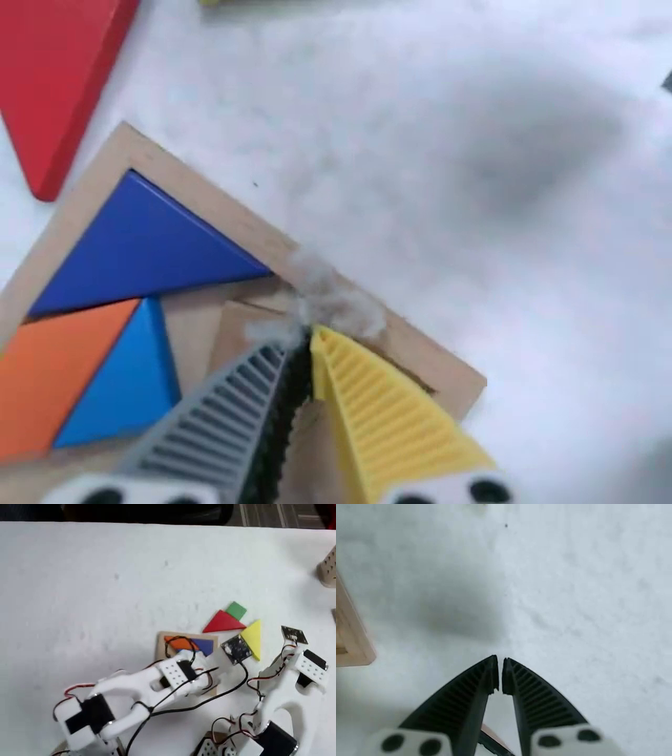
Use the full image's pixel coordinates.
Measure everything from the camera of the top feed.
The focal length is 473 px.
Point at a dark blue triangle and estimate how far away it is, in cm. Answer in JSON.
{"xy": [137, 247], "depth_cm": 12.9}
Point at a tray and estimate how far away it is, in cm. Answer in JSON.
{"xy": [423, 352], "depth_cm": 12.5}
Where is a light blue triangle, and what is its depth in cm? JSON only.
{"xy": [131, 377], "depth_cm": 12.8}
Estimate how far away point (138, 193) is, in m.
0.13
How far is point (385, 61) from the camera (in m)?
0.14
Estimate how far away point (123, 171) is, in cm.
13.1
